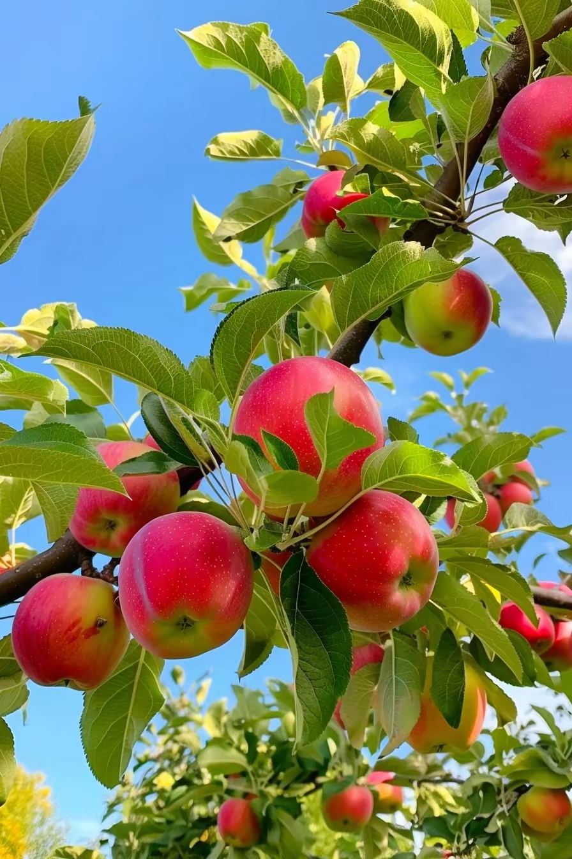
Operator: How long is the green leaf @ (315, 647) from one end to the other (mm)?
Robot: That's around 90 mm.
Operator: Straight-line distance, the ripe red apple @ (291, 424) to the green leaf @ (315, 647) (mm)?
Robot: Just about 113 mm.
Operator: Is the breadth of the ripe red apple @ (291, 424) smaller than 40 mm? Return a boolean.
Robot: false
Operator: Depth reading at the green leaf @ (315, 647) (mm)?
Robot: Roughly 480 mm.
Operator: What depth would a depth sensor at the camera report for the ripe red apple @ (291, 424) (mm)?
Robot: About 491 mm from the camera.
